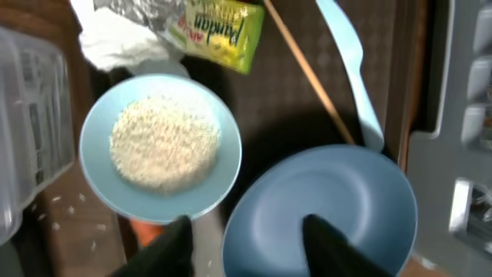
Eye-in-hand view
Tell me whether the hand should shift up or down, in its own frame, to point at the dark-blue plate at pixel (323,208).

Down

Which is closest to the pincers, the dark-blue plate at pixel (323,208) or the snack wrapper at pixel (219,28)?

The snack wrapper

